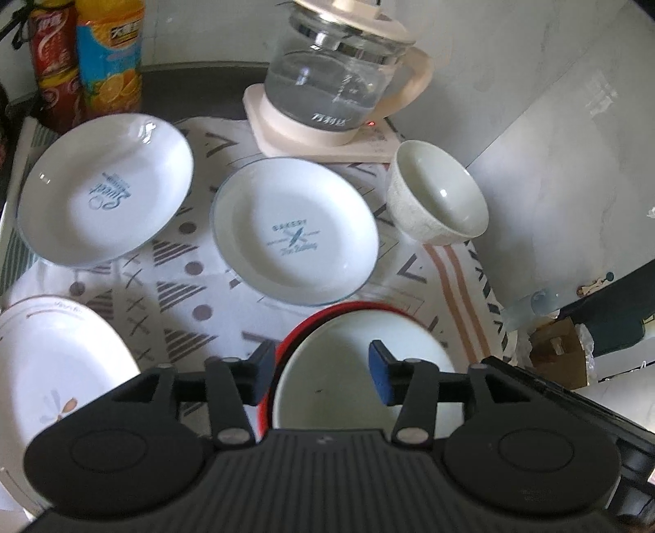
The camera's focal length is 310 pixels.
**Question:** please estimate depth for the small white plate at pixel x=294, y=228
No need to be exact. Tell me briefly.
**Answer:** It's roughly 0.33 metres from the lens.

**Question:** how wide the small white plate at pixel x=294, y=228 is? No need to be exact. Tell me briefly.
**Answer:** 0.17 metres wide.

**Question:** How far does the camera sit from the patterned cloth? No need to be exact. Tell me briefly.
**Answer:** Roughly 0.25 metres from the viewpoint.

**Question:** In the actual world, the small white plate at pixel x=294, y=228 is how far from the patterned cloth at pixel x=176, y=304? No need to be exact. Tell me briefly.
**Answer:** I get 0.15 metres.

